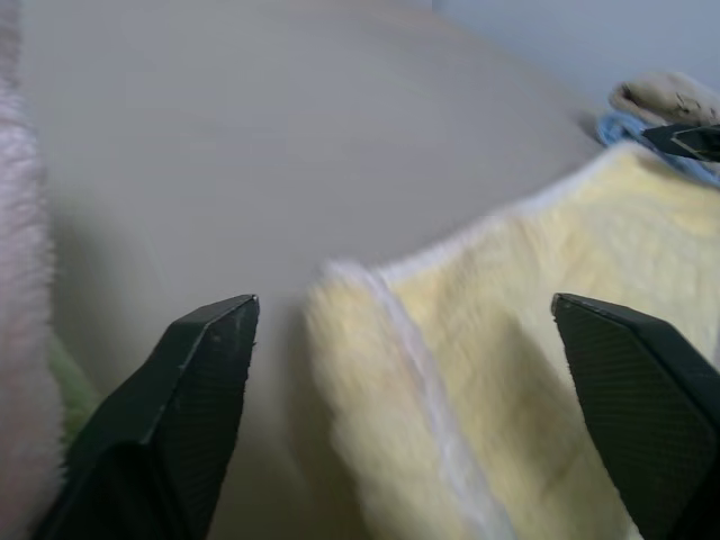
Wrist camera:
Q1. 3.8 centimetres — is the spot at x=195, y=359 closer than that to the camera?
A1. no

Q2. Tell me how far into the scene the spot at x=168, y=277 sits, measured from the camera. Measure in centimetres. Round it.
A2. 13 centimetres

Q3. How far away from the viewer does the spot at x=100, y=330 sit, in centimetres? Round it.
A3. 11 centimetres

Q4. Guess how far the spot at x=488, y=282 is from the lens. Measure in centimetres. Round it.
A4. 13 centimetres

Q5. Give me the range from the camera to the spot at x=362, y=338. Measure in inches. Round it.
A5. 4 inches

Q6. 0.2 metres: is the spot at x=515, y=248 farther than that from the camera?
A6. no

